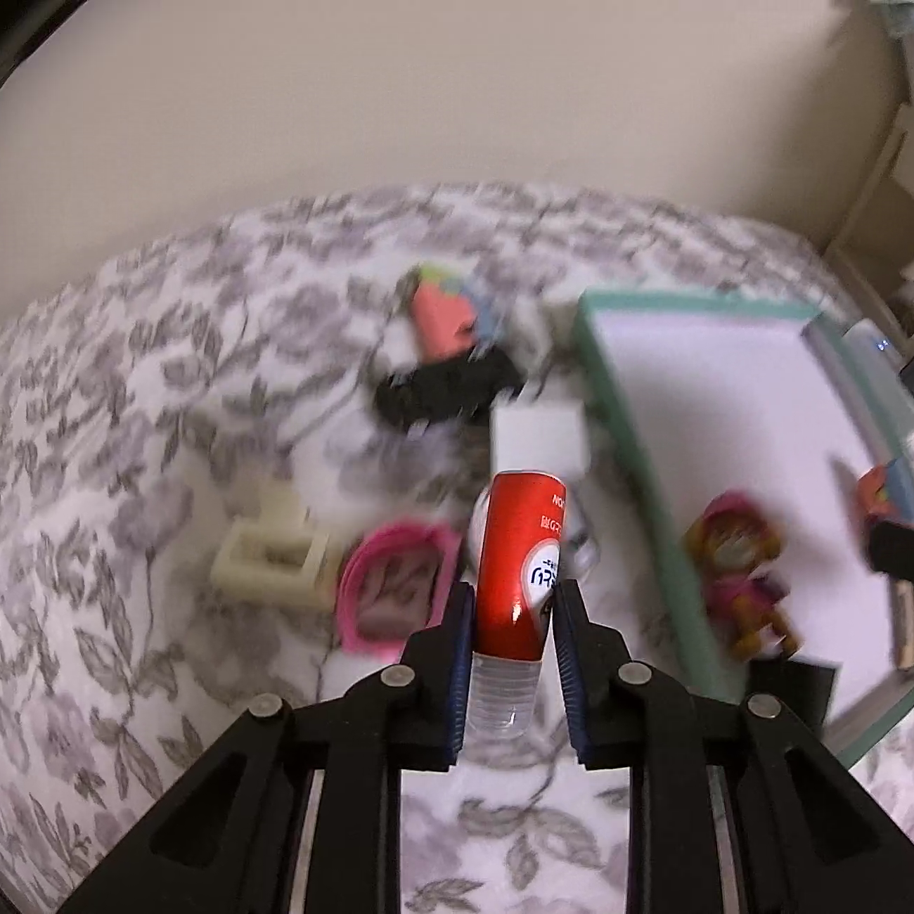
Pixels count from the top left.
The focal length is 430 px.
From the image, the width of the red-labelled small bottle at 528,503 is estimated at 2 cm.
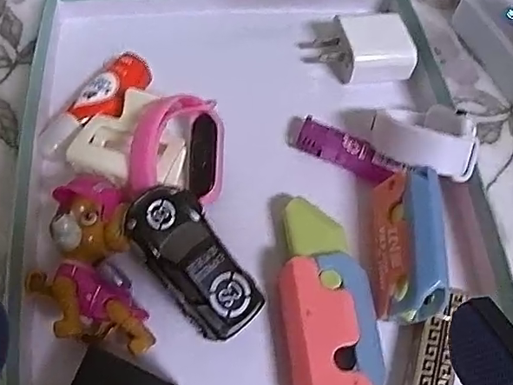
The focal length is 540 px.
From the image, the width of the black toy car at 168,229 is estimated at 3 cm.
